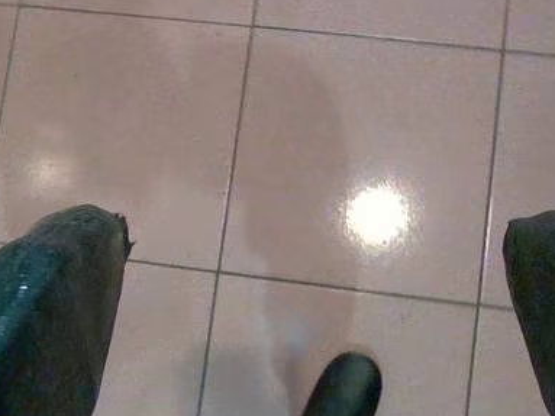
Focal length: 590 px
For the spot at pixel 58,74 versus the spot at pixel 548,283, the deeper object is the spot at pixel 58,74.
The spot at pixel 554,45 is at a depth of 66 centimeters.
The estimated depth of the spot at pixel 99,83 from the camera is 72 centimeters.
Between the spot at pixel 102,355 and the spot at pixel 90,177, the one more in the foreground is the spot at pixel 102,355.
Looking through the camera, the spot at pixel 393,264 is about 65 centimeters away.
